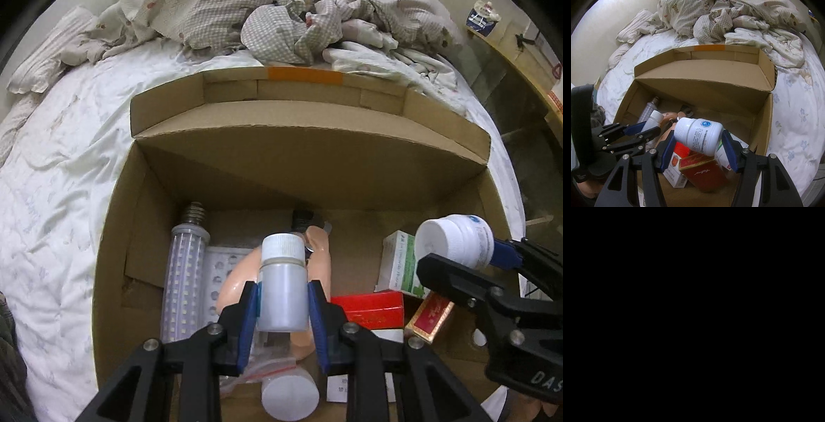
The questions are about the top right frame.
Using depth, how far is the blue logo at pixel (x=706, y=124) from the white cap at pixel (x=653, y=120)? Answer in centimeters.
approx 8.5 cm
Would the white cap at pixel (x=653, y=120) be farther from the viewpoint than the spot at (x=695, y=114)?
Nope
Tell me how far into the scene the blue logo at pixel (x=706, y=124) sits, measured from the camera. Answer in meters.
Approximately 0.097 m.
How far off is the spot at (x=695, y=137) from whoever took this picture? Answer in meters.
It's roughly 0.091 m from the lens.
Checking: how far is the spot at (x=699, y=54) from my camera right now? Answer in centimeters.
26.4 cm or so.
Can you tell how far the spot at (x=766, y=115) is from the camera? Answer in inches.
The spot at (x=766, y=115) sits about 3.8 in away.
